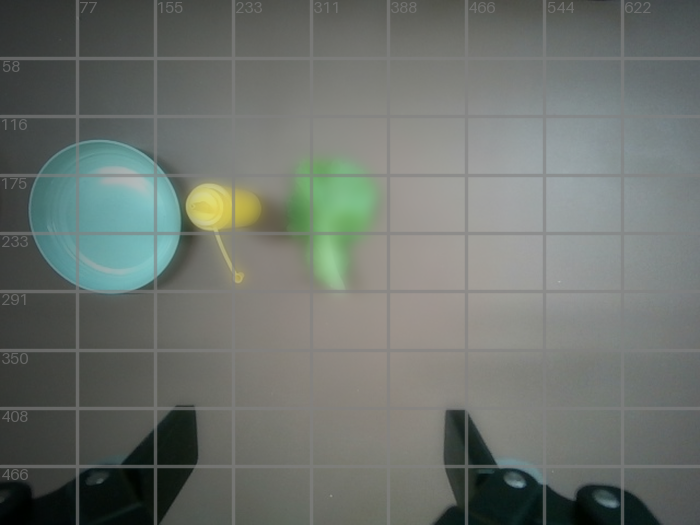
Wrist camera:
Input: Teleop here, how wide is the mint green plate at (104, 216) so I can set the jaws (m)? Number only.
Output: 0.198
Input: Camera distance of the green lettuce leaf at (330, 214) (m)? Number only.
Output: 0.544
